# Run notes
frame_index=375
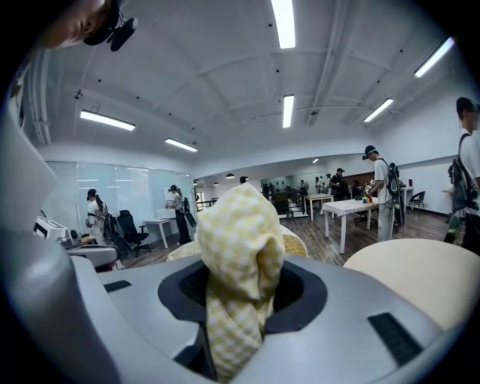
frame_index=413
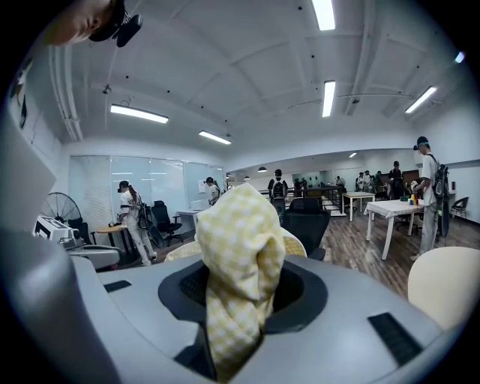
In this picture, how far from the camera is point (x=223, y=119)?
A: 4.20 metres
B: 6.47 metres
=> A
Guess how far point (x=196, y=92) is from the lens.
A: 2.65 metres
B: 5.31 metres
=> A
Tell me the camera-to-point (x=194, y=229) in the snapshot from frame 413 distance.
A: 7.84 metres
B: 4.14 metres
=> B
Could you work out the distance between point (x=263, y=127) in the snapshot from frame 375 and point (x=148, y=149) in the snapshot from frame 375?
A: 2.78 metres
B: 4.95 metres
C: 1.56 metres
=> B
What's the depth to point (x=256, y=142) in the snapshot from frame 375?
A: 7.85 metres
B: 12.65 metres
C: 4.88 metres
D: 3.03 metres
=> C
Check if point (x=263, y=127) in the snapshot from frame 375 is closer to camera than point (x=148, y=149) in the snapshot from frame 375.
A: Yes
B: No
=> B
